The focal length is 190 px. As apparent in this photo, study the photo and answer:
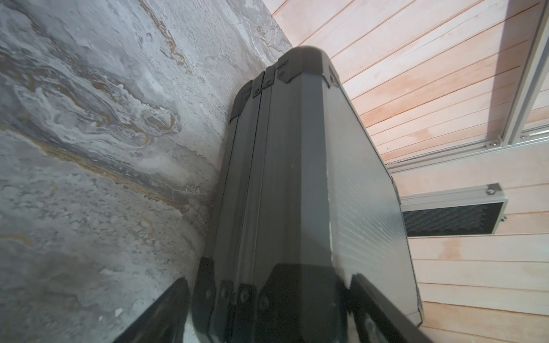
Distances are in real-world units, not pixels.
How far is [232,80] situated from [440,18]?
422mm

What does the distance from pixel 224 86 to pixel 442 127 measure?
2.320 feet

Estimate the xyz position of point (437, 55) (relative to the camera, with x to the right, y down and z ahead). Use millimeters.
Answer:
(362, -243, 413)

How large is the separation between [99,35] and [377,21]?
43.3 cm

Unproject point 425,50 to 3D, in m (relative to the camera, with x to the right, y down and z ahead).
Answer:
(0.328, -0.249, 0.406)

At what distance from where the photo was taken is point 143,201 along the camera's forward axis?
125mm

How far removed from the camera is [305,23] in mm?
369

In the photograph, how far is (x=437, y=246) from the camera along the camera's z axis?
0.640 metres

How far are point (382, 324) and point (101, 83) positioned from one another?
189 mm

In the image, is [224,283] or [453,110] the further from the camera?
[453,110]

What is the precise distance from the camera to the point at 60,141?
102mm

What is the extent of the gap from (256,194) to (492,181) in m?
0.865

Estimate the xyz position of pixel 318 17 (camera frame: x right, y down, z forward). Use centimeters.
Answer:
(9.2, -27.8, 35.9)

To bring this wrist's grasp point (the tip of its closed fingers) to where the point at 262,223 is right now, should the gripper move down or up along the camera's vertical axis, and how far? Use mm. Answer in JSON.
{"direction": "up", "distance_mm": 25}

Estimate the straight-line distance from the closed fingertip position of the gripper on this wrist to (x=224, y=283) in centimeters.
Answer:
3.2

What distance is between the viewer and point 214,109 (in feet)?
0.623

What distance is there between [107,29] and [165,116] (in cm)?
6.1

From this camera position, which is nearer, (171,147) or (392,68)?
(171,147)

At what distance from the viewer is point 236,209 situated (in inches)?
5.12

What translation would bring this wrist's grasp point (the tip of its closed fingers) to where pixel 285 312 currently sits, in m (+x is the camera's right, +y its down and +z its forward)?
(0.006, 0.004, -0.014)

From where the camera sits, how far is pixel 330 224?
97mm

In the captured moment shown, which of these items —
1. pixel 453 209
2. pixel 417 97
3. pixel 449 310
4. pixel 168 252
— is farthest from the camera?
pixel 449 310

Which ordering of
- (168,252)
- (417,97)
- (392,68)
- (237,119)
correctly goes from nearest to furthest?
(168,252) < (237,119) < (392,68) < (417,97)

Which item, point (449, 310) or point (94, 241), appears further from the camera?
point (449, 310)

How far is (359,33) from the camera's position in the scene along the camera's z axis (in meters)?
0.380

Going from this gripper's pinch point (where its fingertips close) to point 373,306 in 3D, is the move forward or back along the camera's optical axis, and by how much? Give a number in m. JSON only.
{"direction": "back", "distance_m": 0.020}

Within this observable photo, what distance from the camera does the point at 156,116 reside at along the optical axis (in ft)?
0.472
